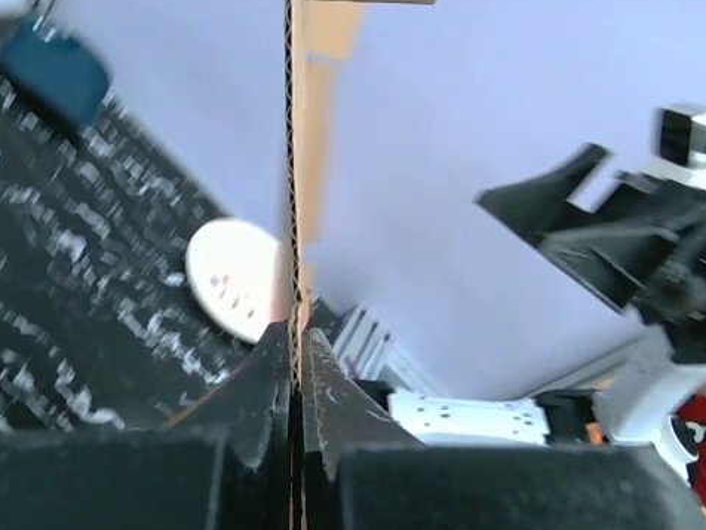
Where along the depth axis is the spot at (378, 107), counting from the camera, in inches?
Its depth is about 32.4 inches.
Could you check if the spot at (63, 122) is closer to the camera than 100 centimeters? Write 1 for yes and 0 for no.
1
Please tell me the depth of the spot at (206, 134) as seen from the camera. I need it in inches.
Estimated at 36.3 inches.
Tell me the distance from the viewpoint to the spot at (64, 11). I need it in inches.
Somewhere near 35.3 inches.
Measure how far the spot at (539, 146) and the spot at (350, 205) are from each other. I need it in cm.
It comes to 28.8 centimeters.
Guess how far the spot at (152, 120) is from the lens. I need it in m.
The depth is 0.900 meters.
